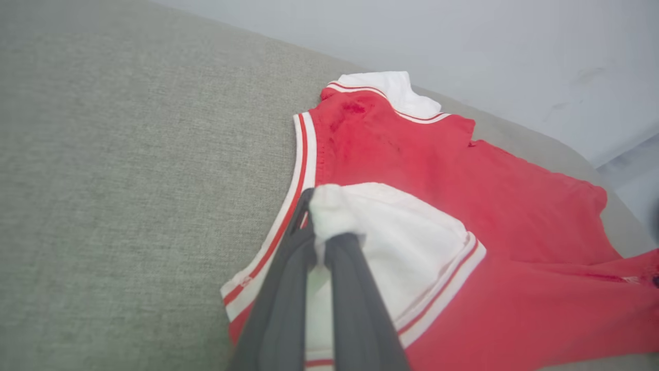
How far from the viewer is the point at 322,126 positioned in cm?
20.8

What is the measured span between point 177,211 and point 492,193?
276mm

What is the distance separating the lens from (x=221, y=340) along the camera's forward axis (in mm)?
116

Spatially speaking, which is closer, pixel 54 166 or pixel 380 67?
pixel 54 166

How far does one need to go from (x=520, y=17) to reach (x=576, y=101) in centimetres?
35.3

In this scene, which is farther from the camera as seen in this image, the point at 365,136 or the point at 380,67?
the point at 380,67

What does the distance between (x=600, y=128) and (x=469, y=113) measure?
701 millimetres

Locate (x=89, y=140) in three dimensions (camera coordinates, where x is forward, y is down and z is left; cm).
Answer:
(14.9, -2.2, 14.5)

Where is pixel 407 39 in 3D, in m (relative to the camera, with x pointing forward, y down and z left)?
(0.494, -0.269, -0.156)

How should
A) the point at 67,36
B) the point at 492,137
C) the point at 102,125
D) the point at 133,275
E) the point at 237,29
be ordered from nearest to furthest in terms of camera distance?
the point at 133,275 < the point at 102,125 < the point at 67,36 < the point at 237,29 < the point at 492,137

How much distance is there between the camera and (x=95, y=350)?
9.8cm

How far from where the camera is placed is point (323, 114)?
0.217 metres

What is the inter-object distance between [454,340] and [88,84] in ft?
0.967

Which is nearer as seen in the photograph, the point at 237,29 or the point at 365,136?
the point at 365,136

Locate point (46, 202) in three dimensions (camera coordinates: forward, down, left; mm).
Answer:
(122, 14, 144)

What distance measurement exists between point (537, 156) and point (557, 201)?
0.103 metres

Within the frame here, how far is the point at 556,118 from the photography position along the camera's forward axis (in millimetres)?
682

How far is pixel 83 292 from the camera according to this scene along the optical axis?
107mm

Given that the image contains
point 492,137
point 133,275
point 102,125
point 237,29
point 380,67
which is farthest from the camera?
point 380,67

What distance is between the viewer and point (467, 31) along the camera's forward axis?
48.9 centimetres

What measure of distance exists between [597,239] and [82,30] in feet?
1.861

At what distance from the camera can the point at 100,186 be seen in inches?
5.34

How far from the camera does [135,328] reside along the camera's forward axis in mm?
107
